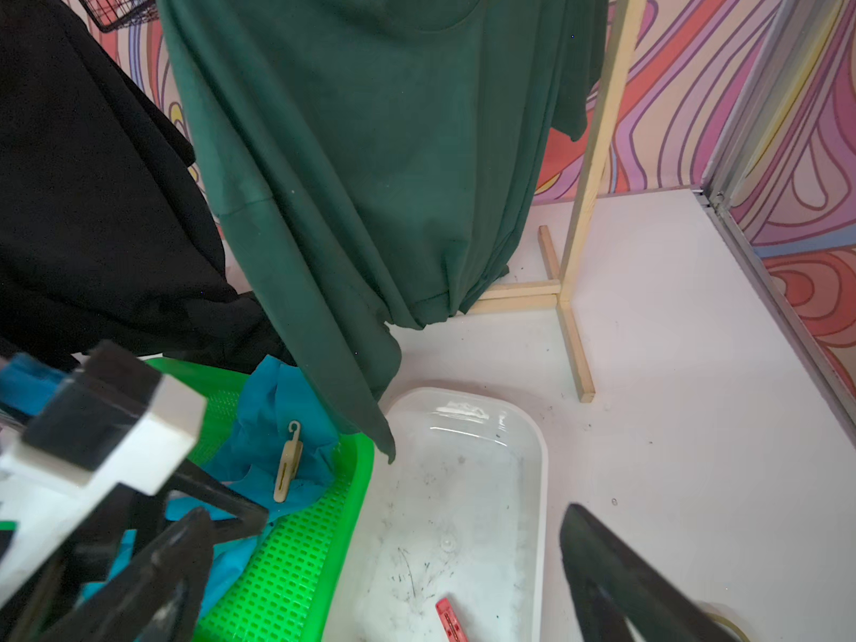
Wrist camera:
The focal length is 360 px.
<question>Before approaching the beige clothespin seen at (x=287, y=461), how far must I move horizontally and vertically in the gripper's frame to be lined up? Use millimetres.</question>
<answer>Move the gripper 109 millimetres left and 206 millimetres down.</answer>
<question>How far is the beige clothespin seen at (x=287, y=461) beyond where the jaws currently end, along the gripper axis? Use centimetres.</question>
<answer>Approximately 21.4 centimetres.</answer>
